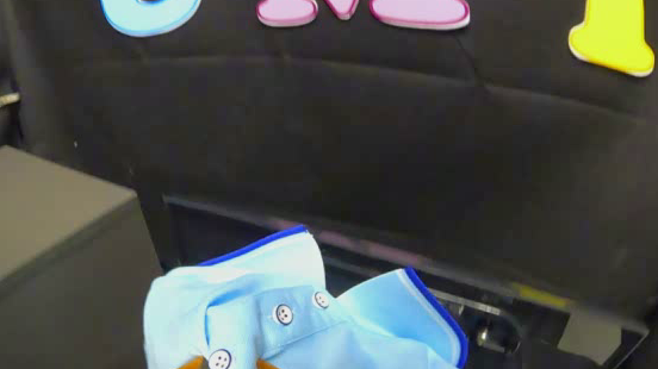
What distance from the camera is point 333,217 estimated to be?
780mm

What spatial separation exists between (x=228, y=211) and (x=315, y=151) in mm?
282

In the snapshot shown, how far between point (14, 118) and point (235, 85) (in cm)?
87.1

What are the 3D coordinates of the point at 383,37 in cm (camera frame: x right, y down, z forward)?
(9.7, -26.3, 56.4)

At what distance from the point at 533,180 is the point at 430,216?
0.209 meters

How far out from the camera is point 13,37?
83.8 cm

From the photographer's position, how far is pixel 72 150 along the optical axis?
101.6 cm

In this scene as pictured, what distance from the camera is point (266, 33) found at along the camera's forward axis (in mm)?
628

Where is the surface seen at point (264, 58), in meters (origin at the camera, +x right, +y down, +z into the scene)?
(-0.108, -0.262, 0.657)

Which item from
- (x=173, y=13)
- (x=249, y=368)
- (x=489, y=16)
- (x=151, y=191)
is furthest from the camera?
(x=151, y=191)

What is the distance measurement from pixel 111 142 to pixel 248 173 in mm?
452

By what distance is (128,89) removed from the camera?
81.0 centimetres

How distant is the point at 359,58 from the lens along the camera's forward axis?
1.962 feet

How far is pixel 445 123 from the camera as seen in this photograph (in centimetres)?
60.0

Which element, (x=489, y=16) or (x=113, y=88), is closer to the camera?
(x=489, y=16)

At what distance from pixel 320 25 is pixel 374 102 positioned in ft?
0.567

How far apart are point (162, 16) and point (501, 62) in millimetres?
643

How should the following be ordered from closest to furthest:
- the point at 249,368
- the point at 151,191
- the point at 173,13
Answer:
the point at 249,368 < the point at 173,13 < the point at 151,191

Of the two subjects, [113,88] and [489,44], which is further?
[113,88]

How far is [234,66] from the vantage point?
2.249ft

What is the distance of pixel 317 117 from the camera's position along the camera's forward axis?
0.685 meters

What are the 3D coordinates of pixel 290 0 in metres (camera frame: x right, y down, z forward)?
(-0.047, -0.357, 0.580)
